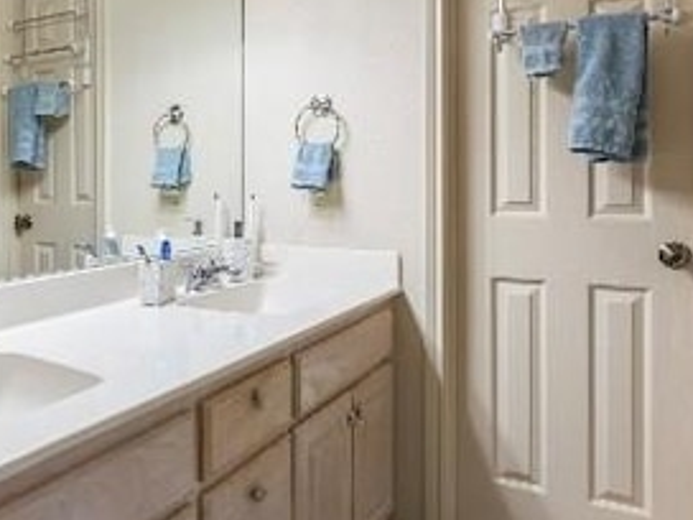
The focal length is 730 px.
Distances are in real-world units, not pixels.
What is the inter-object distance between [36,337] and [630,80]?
1486 mm

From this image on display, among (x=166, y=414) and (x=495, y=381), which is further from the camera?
(x=495, y=381)

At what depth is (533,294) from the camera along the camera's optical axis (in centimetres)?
216

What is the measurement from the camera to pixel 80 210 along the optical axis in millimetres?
1730

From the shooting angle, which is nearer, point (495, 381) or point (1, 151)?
point (1, 151)

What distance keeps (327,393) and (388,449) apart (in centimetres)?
52

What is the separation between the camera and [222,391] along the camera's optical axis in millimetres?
1309

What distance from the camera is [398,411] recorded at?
2.26m

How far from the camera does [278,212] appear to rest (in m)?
2.30

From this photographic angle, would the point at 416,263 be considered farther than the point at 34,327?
Yes

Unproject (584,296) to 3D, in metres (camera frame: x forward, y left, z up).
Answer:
(2.11, -0.60, -0.08)

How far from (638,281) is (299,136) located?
99cm

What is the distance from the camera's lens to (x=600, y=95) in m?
1.86

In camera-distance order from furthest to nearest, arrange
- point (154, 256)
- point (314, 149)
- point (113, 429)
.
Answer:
point (314, 149) → point (154, 256) → point (113, 429)

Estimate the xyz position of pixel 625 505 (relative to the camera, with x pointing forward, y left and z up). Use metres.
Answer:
(2.15, -0.69, -0.62)

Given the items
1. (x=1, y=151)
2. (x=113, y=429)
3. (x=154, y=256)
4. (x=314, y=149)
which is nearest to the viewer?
(x=113, y=429)

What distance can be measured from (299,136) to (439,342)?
0.73 metres

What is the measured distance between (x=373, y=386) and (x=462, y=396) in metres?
0.33

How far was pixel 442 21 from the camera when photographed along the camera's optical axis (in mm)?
2058

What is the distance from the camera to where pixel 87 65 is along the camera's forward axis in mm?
1722

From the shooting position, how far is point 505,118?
83.3 inches

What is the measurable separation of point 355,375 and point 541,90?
35.9 inches

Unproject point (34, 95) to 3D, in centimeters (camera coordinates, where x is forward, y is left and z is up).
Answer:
(156, 72, 38)
